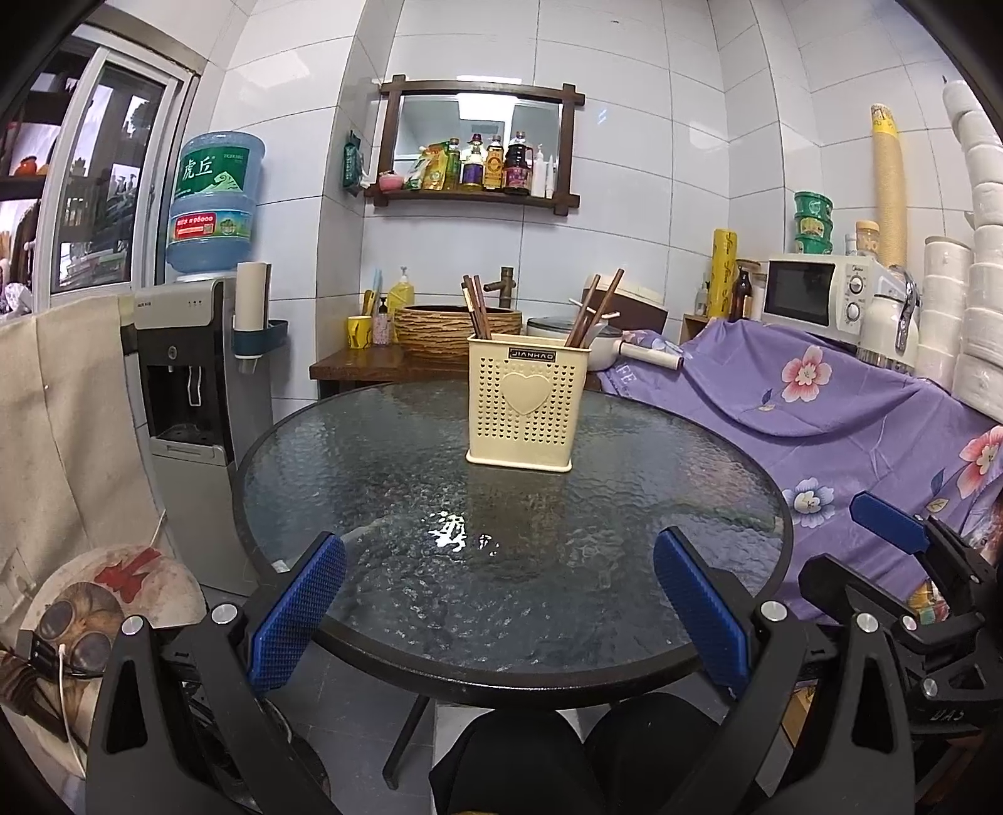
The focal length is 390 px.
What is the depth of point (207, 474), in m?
0.796
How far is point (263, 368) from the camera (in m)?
0.956
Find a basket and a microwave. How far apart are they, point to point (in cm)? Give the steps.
Basket: pixel (527, 383), depth ≈ 44.2 cm
Microwave: pixel (820, 295), depth ≈ 76.4 cm
Gap across the image ≈ 92.8 cm
Depth gap = 76.4 - 44.2 = 32.2 cm
Total distance = √(gap across the image² + depth gap²) = √(92.8² + 32.2²) = 98.2 cm
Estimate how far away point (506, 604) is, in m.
0.265
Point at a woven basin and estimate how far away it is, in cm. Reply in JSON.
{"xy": [437, 332], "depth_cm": 98.4}
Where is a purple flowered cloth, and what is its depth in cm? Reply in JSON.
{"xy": [757, 375], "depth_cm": 91.4}
